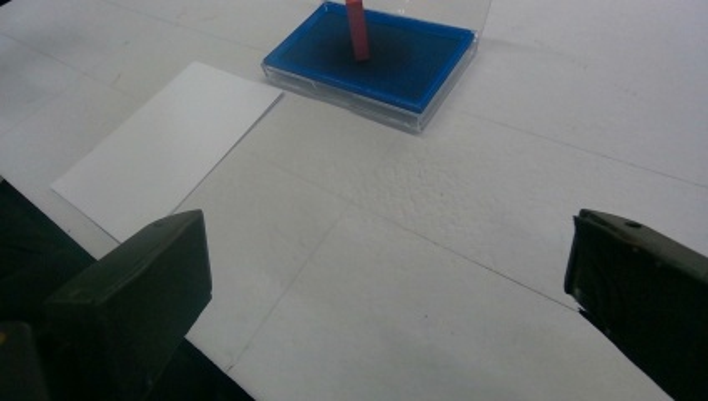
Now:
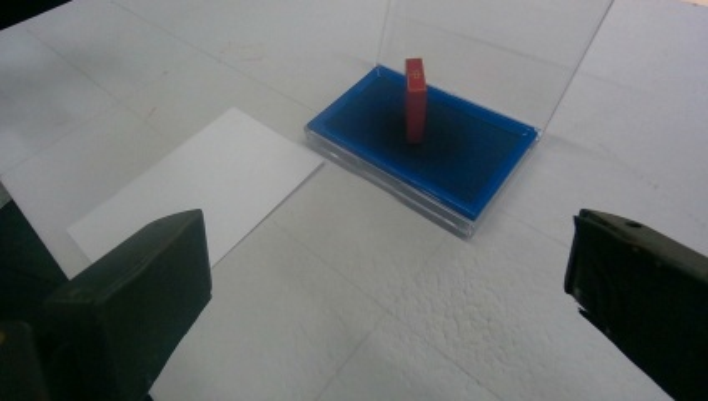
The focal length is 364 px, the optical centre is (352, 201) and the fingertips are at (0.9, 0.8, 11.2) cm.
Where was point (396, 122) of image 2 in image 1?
[345, 46]
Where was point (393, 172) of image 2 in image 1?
[345, 87]
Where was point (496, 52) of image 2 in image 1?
out of view
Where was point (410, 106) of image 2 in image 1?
[353, 28]
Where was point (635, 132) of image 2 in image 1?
[566, 26]
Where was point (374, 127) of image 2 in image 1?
[326, 53]
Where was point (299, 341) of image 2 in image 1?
[274, 238]
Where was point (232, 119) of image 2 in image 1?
[194, 71]
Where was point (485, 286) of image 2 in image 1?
[436, 169]
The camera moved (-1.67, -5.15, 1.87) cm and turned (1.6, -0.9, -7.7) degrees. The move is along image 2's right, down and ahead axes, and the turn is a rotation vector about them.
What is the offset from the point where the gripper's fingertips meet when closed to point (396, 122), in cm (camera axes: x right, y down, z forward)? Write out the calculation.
Same point in image 1: (345, 46)
Lens distortion: small
Without the rotation = (345, 46) rotated by (-1.6, 0.9, 7.7) degrees = (371, 59)
Shift in y = 59 - 122 = -63 px
Pixels from centre = 59 - 201 = -142 px
Depth = (focal length * move down - pixels from centre * move ahead) / shift = (364 * (-5.15) - (-142) * 1.87) / (-63) = (-1874.6 - (-265.54)) / (-63) = -1609.06 / (-63) = 25.5 cm
Right of the camera = (x - centre x) * depth / focal length = (396 - 352) * 25.5 / 364 = 3.1 cm
Down from the camera = (y - centre y) * depth / focal length = (122 - 201) * 25.5 / 364 = -5.5 cm
From the fingertips = (right, down, depth) - fingertips = (3.1, -5.5, 25.5) - (0.9, 0.8, 11.2) = (2.2, -6.3, 14.3) cm
Would closing now pinch that exact spot? no
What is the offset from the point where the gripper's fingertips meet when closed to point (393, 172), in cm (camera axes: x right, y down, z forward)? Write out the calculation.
Same point in image 1: (345, 87)
Lens distortion: small
Without the rotation = (345, 87) rotated by (-1.6, 0.9, 7.7) degrees = (365, 98)
Shift in y = 98 - 172 = -74 px
Pixels from centre = 98 - 201 = -103 px
Depth = (focal length * move down - pixels from centre * move ahead) / shift = (364 * (-5.15) - (-103) * 1.87) / (-74) = (-1874.6 - (-192.61)) / (-74) = -1681.99 / (-74) = 22.7 cm
Right of the camera = (x - centre x) * depth / focal length = (393 - 352) * 22.7 / 364 = 2.6 cm
Down from the camera = (y - centre y) * depth / focal length = (172 - 201) * 22.7 / 364 = -1.8 cm
From the fingertips = (right, down, depth) - fingertips = (2.6, -1.8, 22.7) - (0.9, 0.8, 11.2) = (1.7, -2.6, 11.5) cm
Would closing now pinch that exact spot? no
